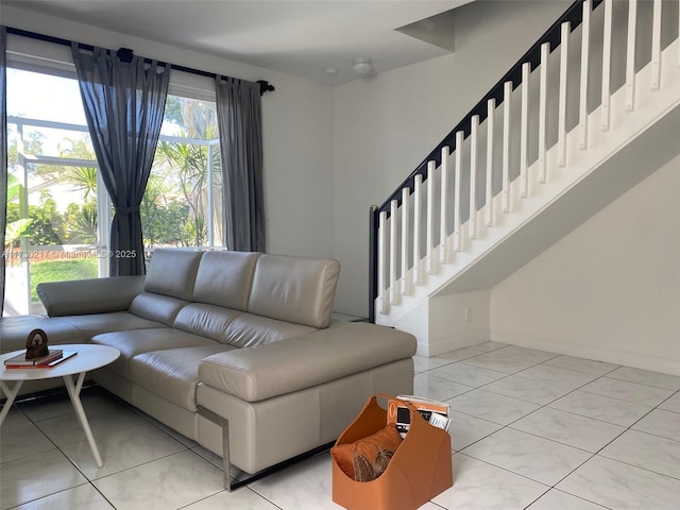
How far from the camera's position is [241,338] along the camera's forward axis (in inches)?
114

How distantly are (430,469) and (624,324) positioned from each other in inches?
105

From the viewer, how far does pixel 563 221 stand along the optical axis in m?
3.84

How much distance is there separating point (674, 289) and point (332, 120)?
151 inches

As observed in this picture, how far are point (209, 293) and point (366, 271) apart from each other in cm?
257

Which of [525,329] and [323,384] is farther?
[525,329]

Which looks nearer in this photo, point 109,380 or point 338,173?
point 109,380

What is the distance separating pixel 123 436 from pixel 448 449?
1.68 m

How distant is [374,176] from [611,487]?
157 inches

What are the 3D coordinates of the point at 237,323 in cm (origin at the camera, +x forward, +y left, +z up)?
(299, 61, -41)

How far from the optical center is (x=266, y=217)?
5.30 metres

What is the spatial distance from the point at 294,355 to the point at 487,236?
2.02m

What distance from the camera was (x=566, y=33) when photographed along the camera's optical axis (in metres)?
3.14

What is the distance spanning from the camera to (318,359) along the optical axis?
2.20 metres

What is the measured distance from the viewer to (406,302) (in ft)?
13.9

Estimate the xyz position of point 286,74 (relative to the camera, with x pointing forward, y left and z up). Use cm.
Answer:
(541, 58, 193)

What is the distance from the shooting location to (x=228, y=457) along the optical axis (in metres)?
2.08

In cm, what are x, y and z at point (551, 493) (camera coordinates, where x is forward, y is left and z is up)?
(207, -87, -98)

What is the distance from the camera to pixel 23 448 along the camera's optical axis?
250 cm

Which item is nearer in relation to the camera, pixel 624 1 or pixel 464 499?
pixel 464 499

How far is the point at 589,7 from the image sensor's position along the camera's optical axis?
3.05 metres

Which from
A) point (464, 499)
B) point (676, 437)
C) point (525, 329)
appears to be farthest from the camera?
point (525, 329)

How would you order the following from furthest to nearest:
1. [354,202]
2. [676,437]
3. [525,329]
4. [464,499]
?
[354,202] > [525,329] > [676,437] > [464,499]
